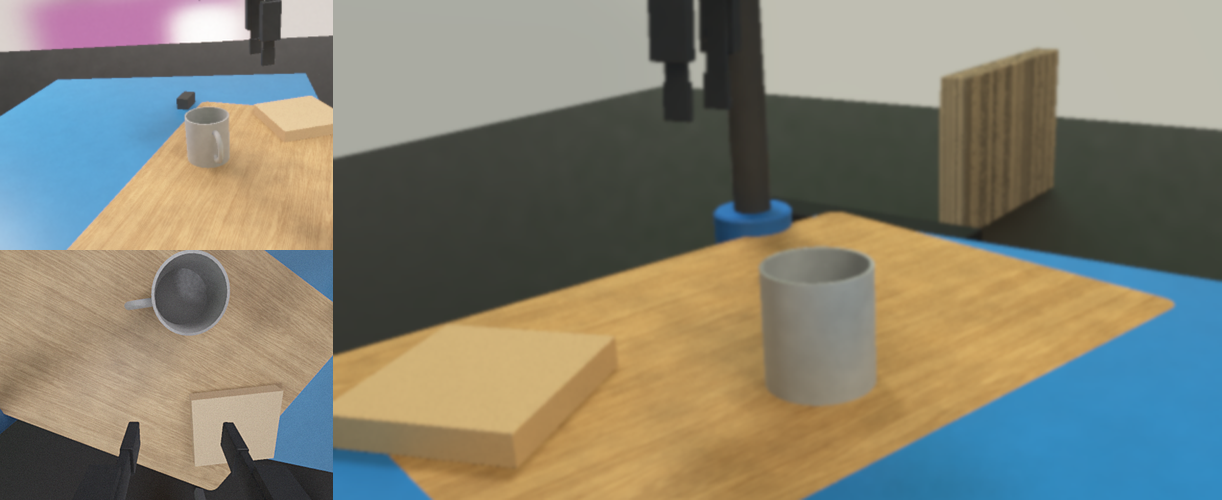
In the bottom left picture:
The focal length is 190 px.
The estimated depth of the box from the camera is 33.9 centimetres.
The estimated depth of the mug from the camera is 28.3 centimetres.
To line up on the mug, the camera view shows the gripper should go up.
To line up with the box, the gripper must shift right.
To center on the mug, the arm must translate right.
